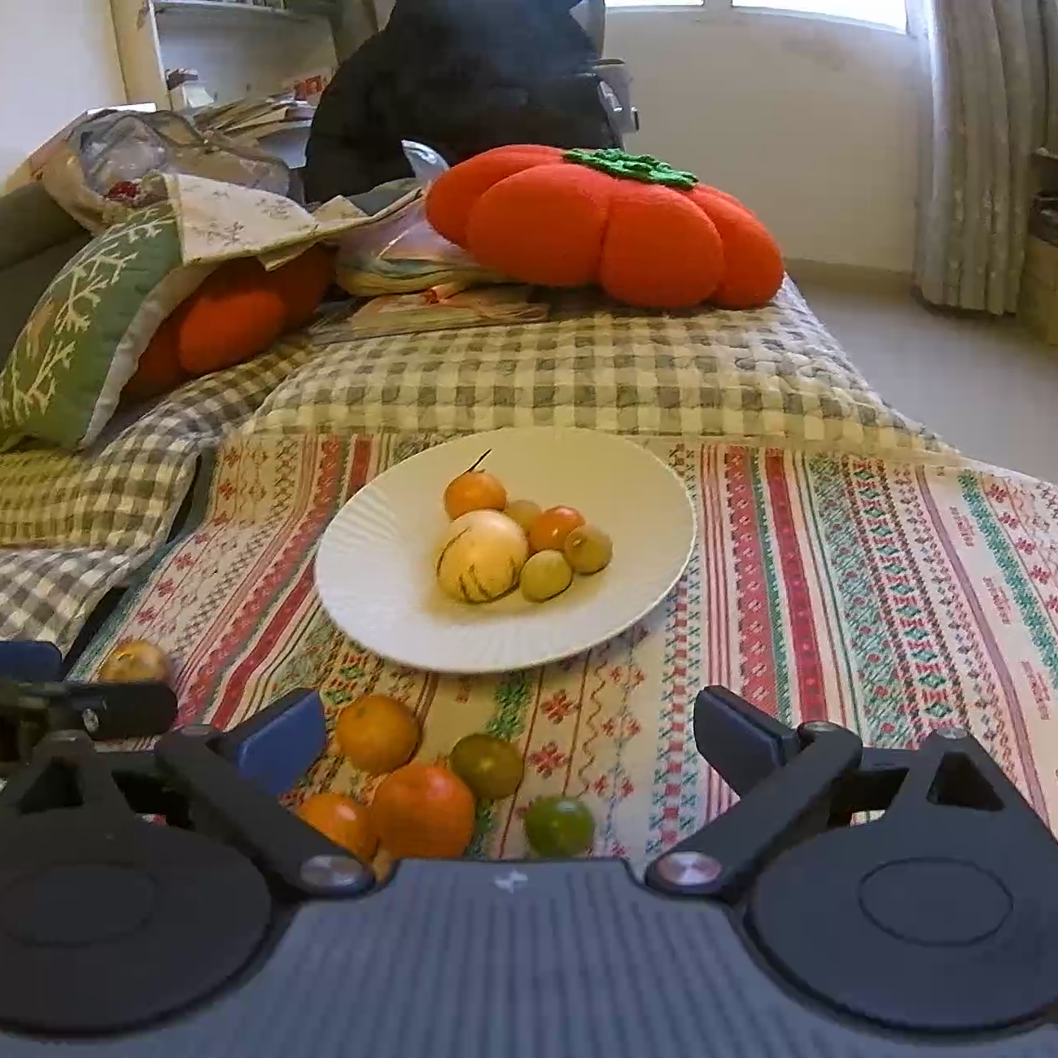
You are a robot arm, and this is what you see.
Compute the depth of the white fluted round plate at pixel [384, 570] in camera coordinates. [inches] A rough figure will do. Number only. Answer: 14
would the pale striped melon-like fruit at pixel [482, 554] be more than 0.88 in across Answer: Yes
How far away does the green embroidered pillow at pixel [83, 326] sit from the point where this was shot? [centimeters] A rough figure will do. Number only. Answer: 45
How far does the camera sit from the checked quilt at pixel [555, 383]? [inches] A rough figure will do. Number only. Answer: 17
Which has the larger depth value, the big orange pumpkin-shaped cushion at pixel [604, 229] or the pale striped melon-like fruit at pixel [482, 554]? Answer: big orange pumpkin-shaped cushion
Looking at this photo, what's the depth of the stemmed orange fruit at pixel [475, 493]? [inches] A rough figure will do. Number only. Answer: 14
